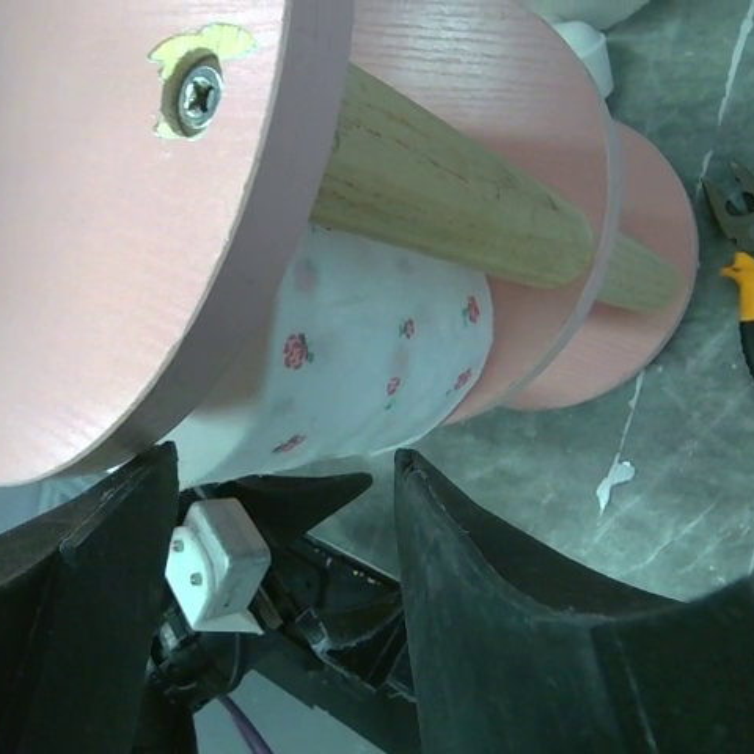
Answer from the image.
Q: Horizontally, is the wooden post at (421,192) to the left or right of the gripper in the frame?
A: Right.
Q: If the gripper kept going straight, would its path pass within 1 cm of the rose-speckled white paper-towel roll at (352,376)?
A: No.
Q: If the gripper were moved 2 cm forward, would its fingertips stop short of the rose-speckled white paper-towel roll at (352,376)?
A: Yes.
Q: Which way, up or down in the image, would the rose-speckled white paper-towel roll at (352,376) have to slide to end up at the wooden post at (421,192)?
A: Up.
